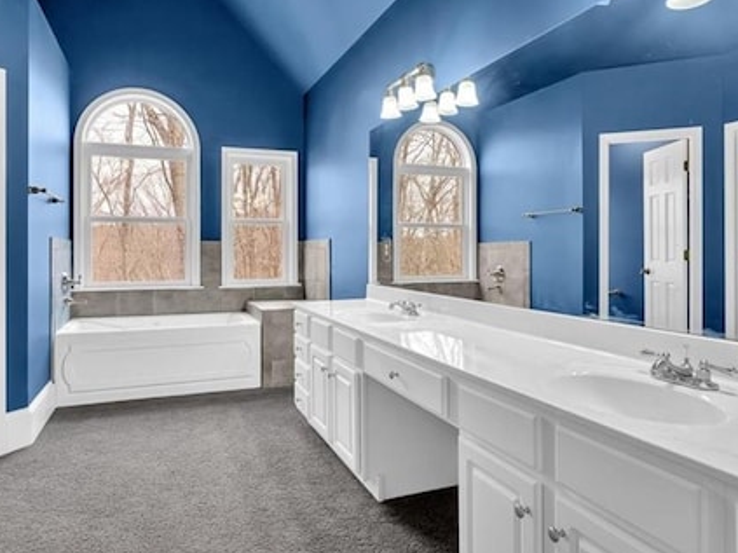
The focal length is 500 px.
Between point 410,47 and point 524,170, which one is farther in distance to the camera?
point 410,47

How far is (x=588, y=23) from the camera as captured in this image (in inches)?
67.2

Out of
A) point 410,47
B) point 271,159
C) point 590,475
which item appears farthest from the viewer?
point 271,159

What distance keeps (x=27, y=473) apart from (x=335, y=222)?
2491 mm

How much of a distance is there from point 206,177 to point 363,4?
2.12 meters

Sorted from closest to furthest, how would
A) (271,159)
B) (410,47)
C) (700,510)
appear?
1. (700,510)
2. (410,47)
3. (271,159)

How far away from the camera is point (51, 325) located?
3.44 m

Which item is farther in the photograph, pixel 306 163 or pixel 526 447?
pixel 306 163

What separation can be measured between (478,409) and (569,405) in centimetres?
35

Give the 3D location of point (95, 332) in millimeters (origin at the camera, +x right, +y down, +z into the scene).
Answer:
(-1990, 399, 3613)

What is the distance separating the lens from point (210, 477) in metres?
2.53

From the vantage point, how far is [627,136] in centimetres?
160

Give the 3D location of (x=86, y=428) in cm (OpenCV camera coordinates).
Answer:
(-180, 96, 320)

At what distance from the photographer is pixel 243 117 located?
4.53m

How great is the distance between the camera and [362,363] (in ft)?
7.50

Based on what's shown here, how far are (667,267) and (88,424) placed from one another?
3.36 m

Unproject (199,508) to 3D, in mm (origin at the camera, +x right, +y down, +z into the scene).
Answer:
(-745, 1011, 2236)

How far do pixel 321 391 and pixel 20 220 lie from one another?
1973 mm

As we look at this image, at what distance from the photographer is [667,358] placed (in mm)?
1390

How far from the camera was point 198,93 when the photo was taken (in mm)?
4371

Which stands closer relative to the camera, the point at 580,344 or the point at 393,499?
the point at 580,344

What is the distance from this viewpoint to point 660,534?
3.15ft

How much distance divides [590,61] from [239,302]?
3.59m
